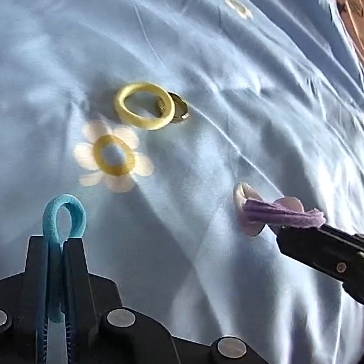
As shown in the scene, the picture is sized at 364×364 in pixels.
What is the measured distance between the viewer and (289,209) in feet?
0.60

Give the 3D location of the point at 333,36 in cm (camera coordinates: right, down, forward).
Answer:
(30.7, -25.1, 59.7)

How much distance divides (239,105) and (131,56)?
0.316 feet

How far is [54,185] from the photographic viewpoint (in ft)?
0.51

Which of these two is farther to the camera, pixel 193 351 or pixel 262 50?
pixel 262 50

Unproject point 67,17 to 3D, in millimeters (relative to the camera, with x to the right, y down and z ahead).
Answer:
(-73, -114, 221)

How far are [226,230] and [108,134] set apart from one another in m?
0.09

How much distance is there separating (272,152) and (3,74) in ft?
0.64

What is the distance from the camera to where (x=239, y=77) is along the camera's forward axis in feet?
1.00

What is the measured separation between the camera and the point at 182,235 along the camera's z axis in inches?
7.03

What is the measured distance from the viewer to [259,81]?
32.9 cm

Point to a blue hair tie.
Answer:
(62, 223)

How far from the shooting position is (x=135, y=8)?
257 mm

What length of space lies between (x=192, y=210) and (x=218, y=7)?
9.04 inches

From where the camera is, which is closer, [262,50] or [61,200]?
[61,200]

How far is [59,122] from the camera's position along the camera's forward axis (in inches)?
6.96

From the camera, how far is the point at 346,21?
2.863ft

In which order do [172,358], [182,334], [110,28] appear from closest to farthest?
1. [172,358]
2. [182,334]
3. [110,28]
